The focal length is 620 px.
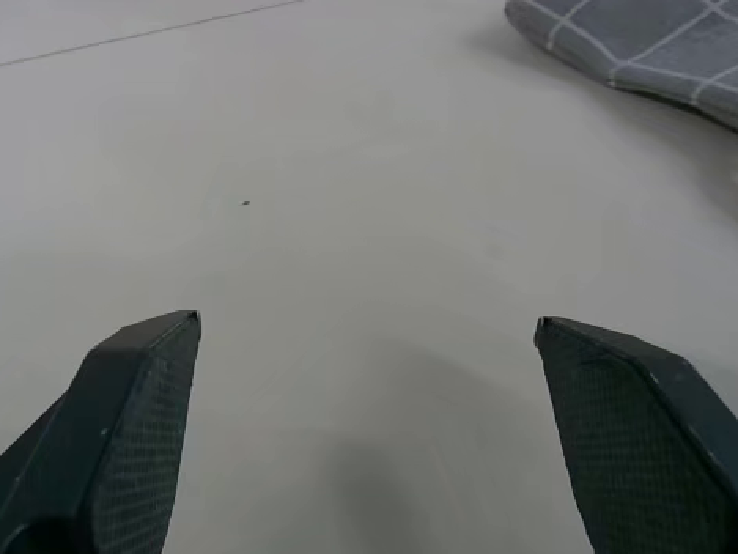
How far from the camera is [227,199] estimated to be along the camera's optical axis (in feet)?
0.60

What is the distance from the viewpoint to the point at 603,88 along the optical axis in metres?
0.24

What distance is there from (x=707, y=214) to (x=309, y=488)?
0.14m

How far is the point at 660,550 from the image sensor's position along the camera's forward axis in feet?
0.22

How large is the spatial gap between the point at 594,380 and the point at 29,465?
0.223 feet

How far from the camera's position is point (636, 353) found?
78 mm

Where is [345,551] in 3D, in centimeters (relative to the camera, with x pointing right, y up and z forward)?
(-0.4, -4.7, 10.5)

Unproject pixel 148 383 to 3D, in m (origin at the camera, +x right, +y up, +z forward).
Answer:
(-0.026, -0.013, 0.071)

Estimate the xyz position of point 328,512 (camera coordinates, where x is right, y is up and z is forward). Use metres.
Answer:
(-0.007, -0.042, 0.109)

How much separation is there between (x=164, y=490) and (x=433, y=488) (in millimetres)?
53

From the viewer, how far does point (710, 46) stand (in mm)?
237

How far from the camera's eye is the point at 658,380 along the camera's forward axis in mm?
72

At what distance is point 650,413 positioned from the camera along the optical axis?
0.228ft

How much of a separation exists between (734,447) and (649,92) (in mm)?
195

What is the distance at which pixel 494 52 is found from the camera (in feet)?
0.85

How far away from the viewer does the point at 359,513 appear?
110 millimetres
